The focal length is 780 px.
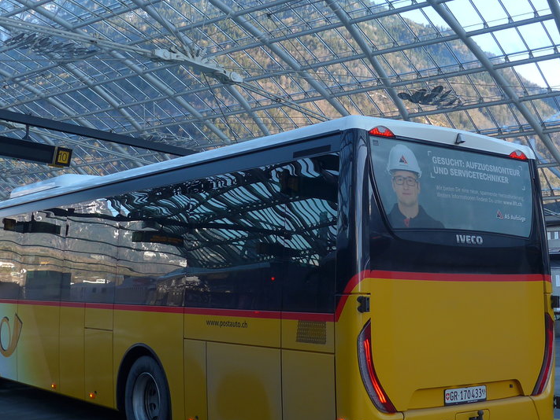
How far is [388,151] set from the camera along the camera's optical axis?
22.0 feet

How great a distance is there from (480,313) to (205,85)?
31.9 m

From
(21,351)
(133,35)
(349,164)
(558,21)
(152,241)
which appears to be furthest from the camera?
(133,35)

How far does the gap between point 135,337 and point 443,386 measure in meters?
3.88

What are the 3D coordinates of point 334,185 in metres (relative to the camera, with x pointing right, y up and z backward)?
(0.46, 0.21, -6.56)

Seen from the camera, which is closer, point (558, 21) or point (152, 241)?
point (152, 241)

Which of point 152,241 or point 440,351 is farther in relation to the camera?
point 152,241

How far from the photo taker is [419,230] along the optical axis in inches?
265

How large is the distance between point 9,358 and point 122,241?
4055 mm

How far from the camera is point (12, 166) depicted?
5524 centimetres

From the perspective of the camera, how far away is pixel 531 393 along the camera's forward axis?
7412mm

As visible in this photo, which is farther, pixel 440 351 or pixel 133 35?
pixel 133 35

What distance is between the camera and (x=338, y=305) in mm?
6320

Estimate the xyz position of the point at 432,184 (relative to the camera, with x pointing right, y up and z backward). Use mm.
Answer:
(1355, 230, -6917)

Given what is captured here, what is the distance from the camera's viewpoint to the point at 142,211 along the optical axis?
9209mm

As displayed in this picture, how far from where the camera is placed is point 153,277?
29.1 ft

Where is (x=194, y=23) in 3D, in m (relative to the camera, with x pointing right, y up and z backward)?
(-3.66, 7.94, -32.81)

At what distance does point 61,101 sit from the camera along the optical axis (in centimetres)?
4417

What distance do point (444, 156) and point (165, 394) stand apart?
3.99m

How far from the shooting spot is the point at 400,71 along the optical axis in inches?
1267

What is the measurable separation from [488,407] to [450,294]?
108 centimetres

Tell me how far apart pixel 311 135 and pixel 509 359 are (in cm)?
278

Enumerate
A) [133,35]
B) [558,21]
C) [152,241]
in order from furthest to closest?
[133,35]
[558,21]
[152,241]
